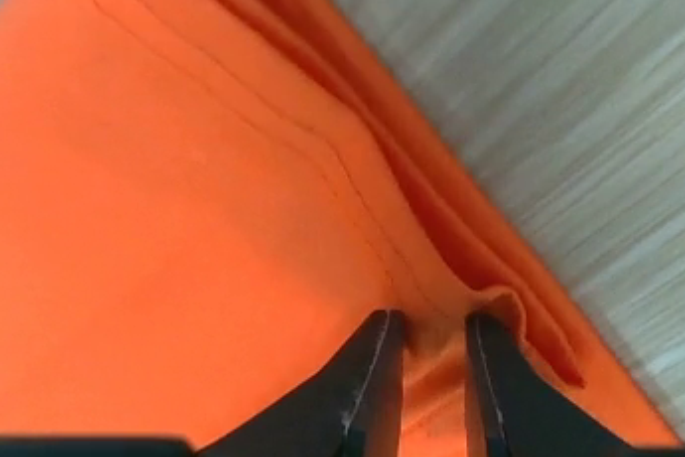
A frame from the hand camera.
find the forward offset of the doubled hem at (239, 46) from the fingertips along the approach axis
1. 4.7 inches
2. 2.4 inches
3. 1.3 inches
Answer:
3. 1.3 inches
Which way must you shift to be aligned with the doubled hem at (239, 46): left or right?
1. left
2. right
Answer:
1. left
